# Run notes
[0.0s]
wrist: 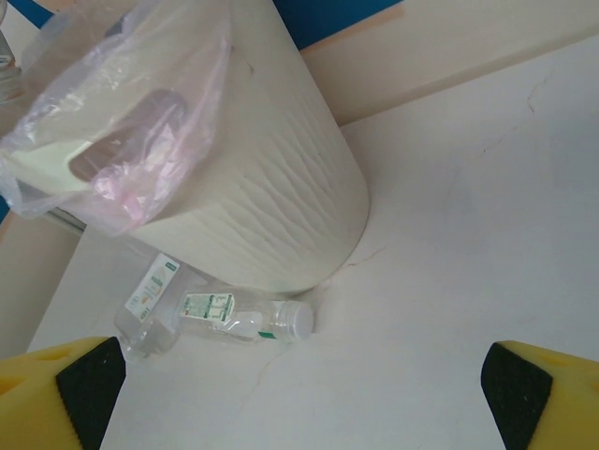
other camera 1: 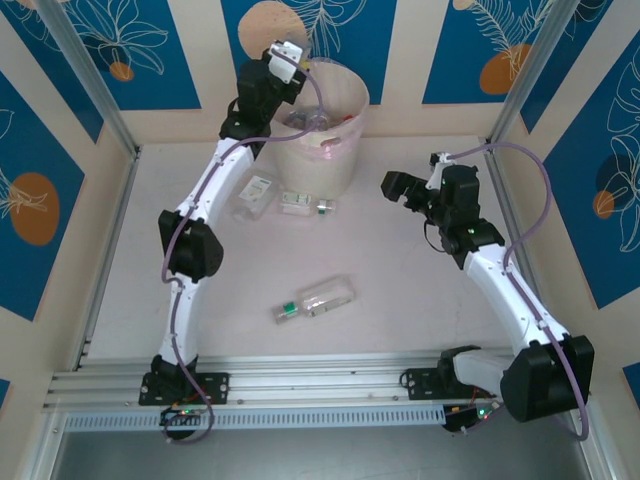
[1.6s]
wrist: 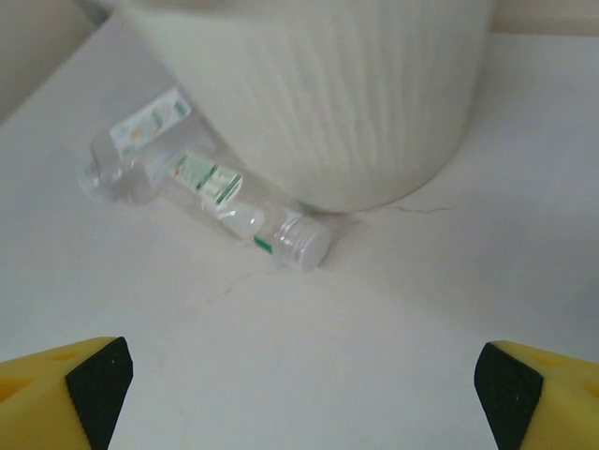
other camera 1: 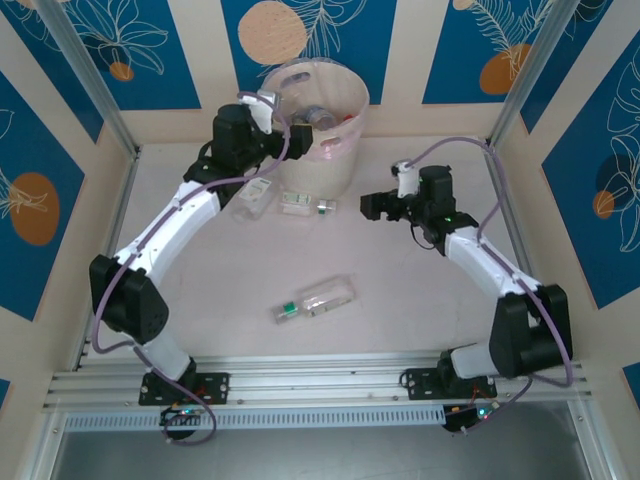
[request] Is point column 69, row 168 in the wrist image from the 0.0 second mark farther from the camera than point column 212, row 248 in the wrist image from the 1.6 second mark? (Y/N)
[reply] N
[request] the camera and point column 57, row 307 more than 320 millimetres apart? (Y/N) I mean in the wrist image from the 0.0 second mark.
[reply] Y
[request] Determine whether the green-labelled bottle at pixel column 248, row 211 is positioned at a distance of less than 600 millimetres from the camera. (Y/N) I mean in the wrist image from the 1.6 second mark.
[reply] Y
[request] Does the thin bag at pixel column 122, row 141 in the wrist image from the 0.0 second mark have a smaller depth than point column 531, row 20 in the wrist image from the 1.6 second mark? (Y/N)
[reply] Y
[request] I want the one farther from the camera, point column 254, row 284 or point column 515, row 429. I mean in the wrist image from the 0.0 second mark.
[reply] point column 254, row 284
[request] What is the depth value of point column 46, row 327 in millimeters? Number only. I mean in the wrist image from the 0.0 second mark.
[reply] 687
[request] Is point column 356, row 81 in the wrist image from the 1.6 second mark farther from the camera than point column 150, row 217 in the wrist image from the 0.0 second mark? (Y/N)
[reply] N
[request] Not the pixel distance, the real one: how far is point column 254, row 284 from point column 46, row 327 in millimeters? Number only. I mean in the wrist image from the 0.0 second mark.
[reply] 537
